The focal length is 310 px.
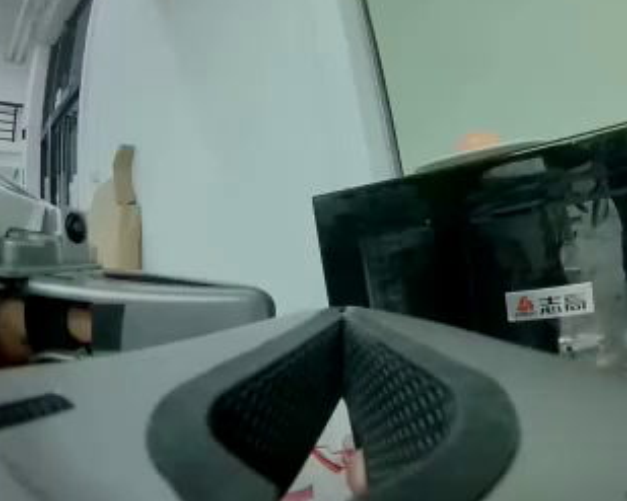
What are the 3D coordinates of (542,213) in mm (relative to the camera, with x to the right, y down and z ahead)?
(150, -15, 171)

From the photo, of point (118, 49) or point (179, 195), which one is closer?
point (179, 195)

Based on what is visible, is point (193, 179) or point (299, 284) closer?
point (299, 284)

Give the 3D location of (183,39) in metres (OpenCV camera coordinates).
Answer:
(-0.651, -0.945, 1.161)

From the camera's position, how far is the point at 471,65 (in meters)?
0.732

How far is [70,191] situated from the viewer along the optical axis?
122.95 inches

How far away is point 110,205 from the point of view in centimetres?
153.9

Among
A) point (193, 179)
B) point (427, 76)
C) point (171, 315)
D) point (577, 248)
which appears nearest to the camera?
point (171, 315)

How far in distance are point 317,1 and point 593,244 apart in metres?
0.997

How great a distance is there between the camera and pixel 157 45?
128.8 centimetres

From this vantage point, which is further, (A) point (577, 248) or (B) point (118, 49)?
(B) point (118, 49)

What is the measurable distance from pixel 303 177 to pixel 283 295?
0.392m

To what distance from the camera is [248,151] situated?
102.2 centimetres

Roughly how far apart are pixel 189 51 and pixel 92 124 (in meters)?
1.231

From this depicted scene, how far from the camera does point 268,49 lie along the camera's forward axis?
0.904 meters

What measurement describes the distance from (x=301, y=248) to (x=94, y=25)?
106.83 inches

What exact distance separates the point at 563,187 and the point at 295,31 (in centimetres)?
98.7

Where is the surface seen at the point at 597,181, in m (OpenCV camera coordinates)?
(0.177, -0.030, 0.144)

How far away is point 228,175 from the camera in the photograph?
3.589ft

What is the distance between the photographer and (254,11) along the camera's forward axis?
2.990 ft

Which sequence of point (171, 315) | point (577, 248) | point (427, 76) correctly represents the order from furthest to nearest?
point (427, 76) > point (577, 248) > point (171, 315)

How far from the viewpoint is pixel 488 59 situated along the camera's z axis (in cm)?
70.2

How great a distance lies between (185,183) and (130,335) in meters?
1.257
